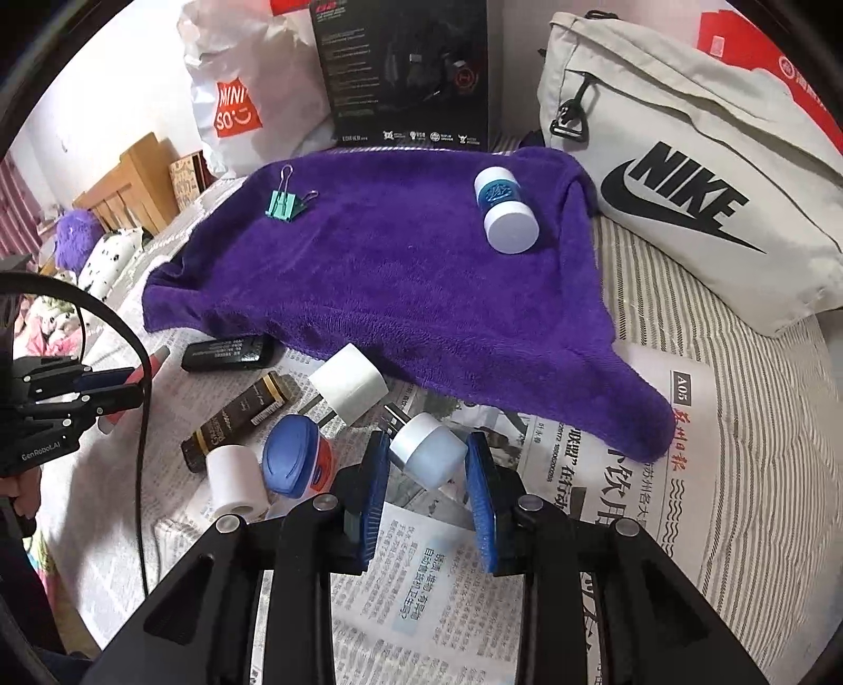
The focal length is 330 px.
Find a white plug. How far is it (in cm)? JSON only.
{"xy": [425, 450], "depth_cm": 10.7}
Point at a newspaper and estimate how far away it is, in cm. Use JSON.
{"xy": [452, 626], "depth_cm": 10.2}
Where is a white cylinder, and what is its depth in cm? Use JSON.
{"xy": [235, 477], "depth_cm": 12.3}
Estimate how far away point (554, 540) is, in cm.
6.1
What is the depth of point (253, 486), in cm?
12.7
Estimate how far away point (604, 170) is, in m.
0.204
